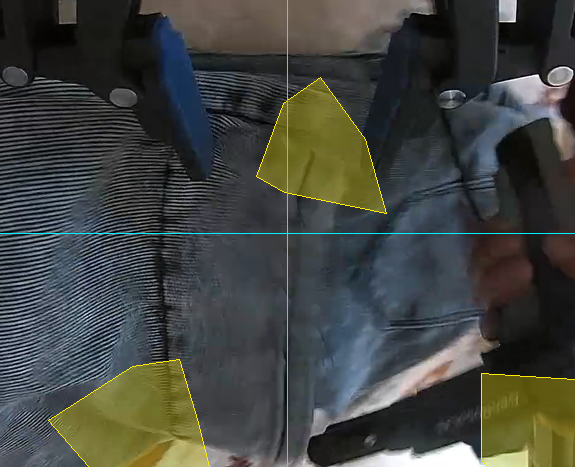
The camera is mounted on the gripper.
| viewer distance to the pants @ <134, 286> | 132 millimeters. |
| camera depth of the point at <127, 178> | 122 millimeters. |
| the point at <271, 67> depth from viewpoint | 144 millimeters. |
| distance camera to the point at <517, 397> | 114 millimeters. |
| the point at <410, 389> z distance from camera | 400 millimeters. |
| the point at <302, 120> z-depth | 156 millimeters. |
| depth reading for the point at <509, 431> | 591 millimeters. |
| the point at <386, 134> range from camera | 93 millimeters. |
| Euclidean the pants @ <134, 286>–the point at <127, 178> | 40 millimeters. |
